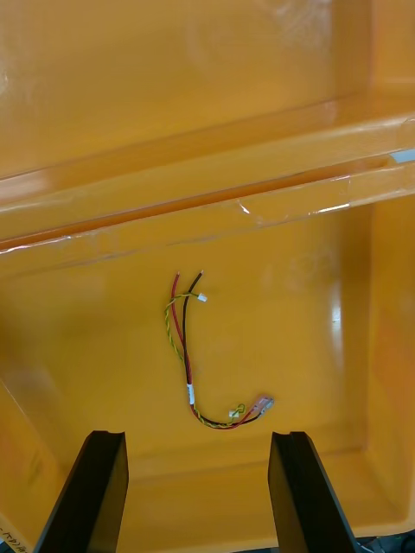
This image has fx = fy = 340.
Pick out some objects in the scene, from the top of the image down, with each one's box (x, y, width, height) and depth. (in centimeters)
- yellow plastic bin: [0, 0, 415, 553]; 14.1 cm
- wire harness: [164, 271, 110, 159]; 30.1 cm

